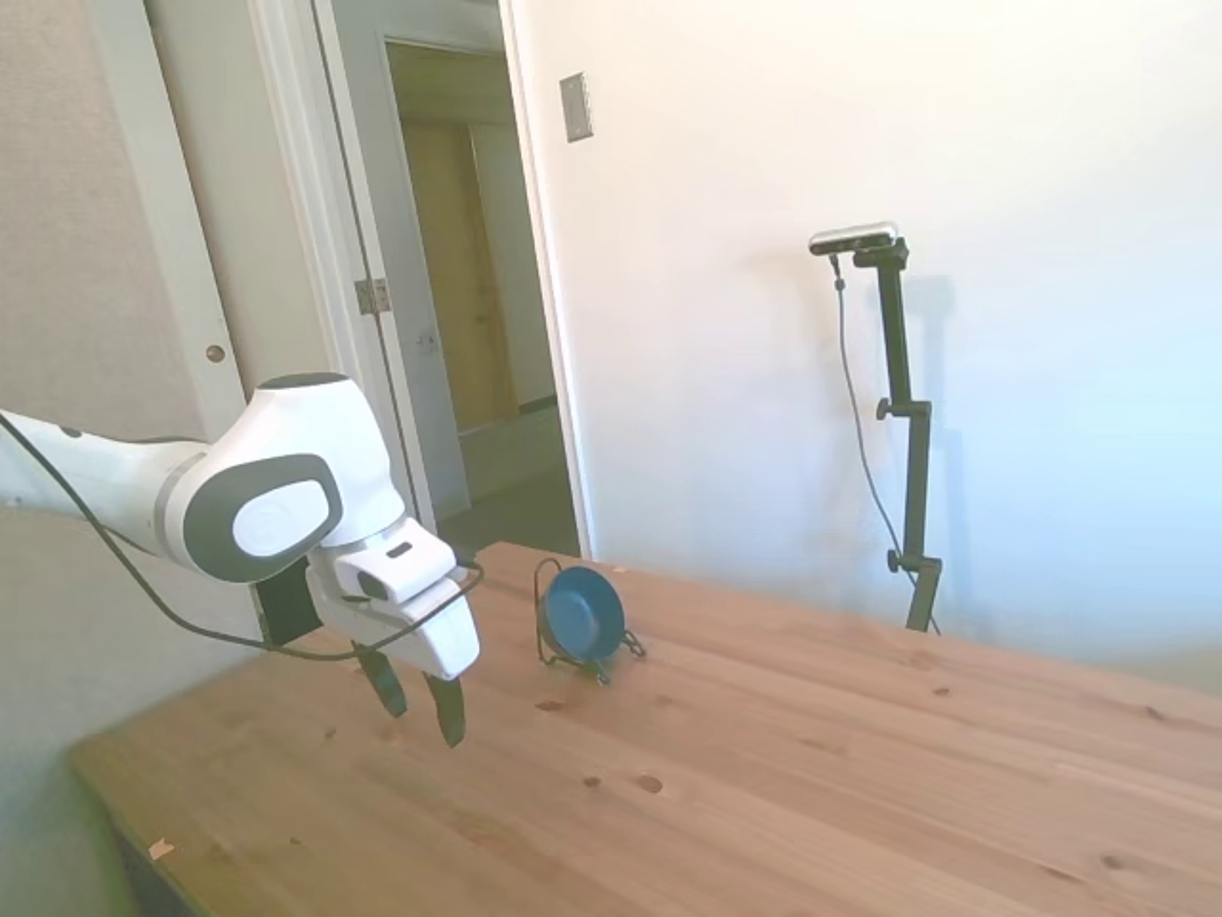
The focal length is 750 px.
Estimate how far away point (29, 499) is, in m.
0.515
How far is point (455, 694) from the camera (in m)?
0.667
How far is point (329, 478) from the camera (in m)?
0.559
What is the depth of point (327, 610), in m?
0.707
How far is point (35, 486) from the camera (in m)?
0.515
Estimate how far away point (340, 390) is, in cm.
58.2
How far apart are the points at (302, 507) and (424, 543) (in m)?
0.111
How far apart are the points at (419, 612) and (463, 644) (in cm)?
4.9
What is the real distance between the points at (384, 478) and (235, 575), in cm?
13.5
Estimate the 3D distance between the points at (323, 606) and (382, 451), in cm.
19.4
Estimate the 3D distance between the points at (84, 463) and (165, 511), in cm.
7.8
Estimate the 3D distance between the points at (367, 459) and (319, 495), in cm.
5.5
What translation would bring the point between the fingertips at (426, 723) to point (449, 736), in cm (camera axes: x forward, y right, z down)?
-4.0, 3.0, -0.2
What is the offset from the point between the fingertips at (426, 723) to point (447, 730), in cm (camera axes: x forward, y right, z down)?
-4.4, 3.0, -0.9
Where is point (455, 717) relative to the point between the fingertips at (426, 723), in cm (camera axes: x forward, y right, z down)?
-4.0, 3.6, -1.9
